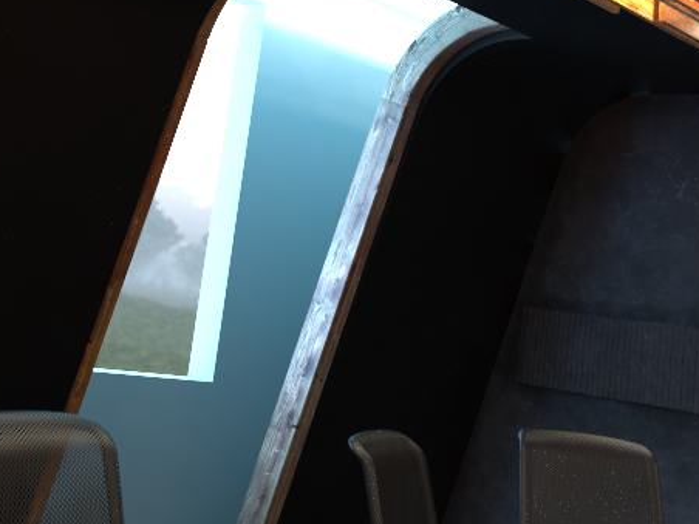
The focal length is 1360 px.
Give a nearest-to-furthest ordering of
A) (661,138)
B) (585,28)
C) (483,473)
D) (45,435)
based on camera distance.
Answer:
(45,435) → (585,28) → (661,138) → (483,473)

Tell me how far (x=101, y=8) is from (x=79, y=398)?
71.0 inches

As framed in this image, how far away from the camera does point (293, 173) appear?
8.45m

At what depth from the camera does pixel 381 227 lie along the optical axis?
7469 mm

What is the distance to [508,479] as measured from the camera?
8.64m

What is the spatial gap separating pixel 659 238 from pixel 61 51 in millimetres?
4068

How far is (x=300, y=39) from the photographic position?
8408mm

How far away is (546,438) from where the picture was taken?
218 inches

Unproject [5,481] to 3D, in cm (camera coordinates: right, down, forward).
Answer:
(-69, 43, 281)

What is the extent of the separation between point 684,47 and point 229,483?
359 centimetres

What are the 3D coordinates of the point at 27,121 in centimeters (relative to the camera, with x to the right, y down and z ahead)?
(-131, -55, 548)

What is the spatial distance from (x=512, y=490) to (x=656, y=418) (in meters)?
1.02

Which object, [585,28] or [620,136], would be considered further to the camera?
[620,136]

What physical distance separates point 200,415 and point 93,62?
2.90 meters

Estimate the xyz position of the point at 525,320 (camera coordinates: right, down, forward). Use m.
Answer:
(1.06, 0.33, 8.66)

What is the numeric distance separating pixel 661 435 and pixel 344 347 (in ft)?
6.16

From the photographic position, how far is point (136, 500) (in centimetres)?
766

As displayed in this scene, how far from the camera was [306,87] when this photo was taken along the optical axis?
8.49 meters

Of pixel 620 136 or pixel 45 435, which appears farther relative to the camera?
pixel 620 136

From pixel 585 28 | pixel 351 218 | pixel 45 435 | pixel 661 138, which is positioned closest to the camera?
pixel 45 435

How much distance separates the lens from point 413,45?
24.0ft

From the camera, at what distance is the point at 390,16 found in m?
9.12
